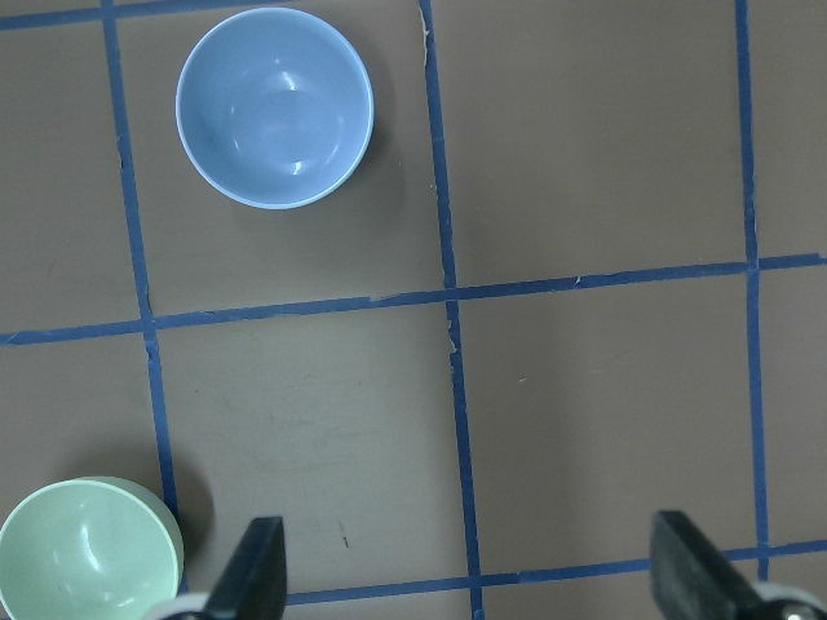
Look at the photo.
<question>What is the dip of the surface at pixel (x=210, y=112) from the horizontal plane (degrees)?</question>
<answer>63 degrees</answer>
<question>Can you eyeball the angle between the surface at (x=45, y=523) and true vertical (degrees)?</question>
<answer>28 degrees</answer>
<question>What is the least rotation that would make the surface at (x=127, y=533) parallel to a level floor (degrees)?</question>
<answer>5 degrees</answer>
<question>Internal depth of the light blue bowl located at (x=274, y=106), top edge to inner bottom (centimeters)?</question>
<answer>4.8 cm</answer>
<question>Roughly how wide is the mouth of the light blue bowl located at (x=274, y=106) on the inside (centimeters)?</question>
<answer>12.8 cm</answer>
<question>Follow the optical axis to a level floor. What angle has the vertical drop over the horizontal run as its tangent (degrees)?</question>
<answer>86 degrees</answer>
